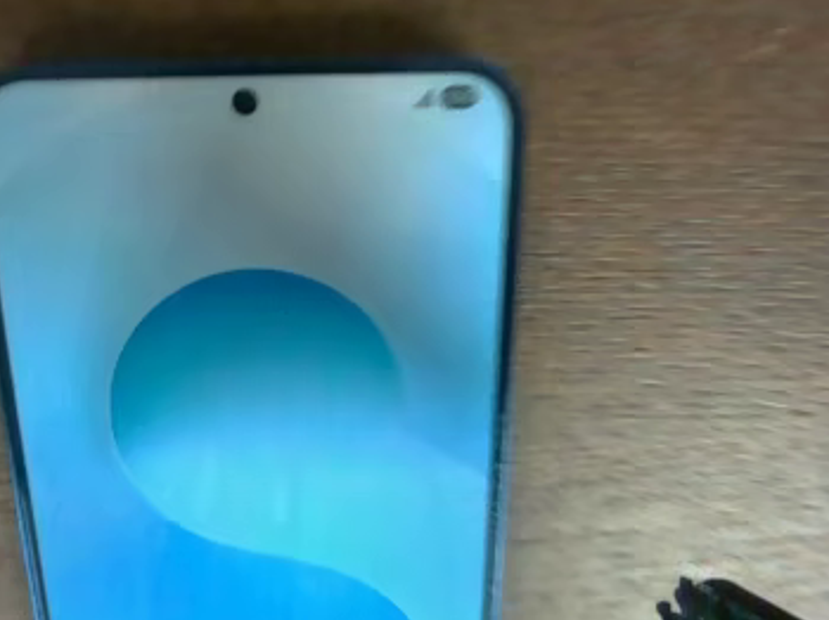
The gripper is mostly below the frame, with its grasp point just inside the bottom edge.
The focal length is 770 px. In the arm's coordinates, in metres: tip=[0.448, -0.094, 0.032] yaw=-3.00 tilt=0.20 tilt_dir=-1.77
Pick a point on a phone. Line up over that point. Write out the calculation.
Phone: at (245, 218)
Going straight down, the gripper lands at: (314, 506)
Error right in the picture ~ -0.011 m
Error up in the picture ~ 0.046 m
Picture right, in the arm's axes = (cos(yaw), sin(yaw)) = (cos(-3.00), sin(-3.00)) = (-0.990, -0.141)
Picture up, in the arm's axes = (-sin(yaw), cos(yaw)) = (0.141, -0.990)
Move = error right * picture right + error up * picture up = -0.011 * (-0.990, -0.141) + 0.046 * (0.141, -0.990) = (0.017, -0.044) m
Target = tip + move = (0.448, -0.094) + (0.017, -0.044) = (0.465, -0.138) m
Distance to move = sqrt(0.017**2 + (-0.044)**2) = 0.047 m
Lined up to begin with (within 0.02 m)? 0.047 >= 0.02, so no
